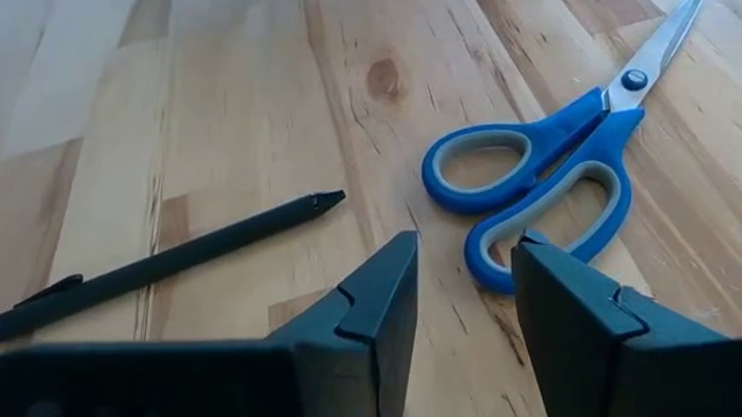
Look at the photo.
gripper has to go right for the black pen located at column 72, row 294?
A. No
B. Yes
A
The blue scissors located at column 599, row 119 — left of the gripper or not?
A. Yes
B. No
B
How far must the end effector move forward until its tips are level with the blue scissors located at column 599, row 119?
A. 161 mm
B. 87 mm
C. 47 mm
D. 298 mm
B
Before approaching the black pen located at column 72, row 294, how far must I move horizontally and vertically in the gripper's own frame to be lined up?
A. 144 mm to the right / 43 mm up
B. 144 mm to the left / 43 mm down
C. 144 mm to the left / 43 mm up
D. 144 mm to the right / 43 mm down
B
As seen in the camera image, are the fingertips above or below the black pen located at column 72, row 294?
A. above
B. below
A
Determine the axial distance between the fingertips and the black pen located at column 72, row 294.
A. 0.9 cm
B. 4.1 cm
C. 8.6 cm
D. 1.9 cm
B
